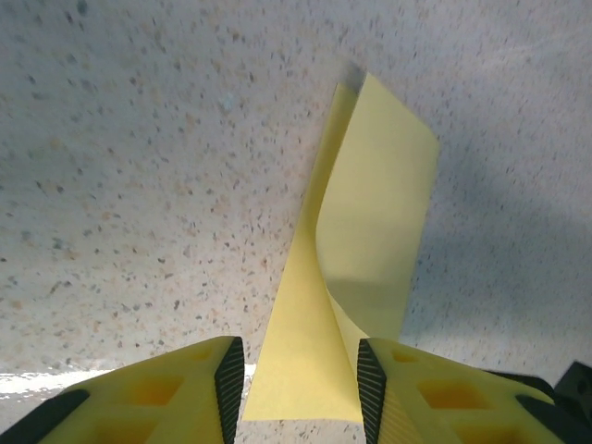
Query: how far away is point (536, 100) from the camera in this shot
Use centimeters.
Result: 32.2 centimeters
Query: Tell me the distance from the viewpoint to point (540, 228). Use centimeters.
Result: 35.0 centimeters
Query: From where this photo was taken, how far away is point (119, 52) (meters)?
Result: 0.142 meters
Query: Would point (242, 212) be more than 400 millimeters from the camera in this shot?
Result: no
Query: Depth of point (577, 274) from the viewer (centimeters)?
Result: 41.0 centimeters
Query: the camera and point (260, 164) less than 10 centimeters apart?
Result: no
